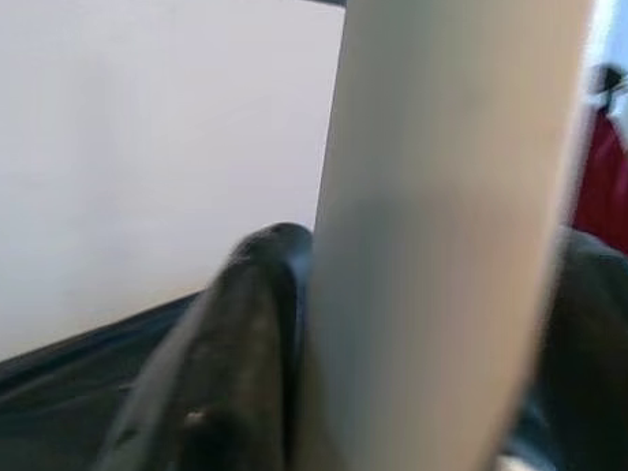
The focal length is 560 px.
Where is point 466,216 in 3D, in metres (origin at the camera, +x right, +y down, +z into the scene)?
(0.017, -0.002, 0.060)

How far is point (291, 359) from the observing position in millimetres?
75

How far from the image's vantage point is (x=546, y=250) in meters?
0.063

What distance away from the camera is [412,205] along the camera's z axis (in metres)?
0.062

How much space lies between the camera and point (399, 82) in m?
0.061

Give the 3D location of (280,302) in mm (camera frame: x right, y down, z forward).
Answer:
(-4, 9, 74)

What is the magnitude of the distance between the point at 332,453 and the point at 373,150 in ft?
0.126

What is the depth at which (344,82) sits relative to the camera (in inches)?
2.72

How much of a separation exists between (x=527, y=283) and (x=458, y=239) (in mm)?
11

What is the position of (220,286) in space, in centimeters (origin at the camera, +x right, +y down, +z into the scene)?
(-1.2, 0.7, 7.5)

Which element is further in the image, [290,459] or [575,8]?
[290,459]

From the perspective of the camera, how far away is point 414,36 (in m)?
0.060

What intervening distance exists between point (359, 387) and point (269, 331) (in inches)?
0.50

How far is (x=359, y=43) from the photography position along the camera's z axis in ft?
0.216

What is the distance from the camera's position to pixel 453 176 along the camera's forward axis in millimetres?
60

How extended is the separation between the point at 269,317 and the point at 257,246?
15mm

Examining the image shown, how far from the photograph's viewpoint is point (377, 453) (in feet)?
0.223
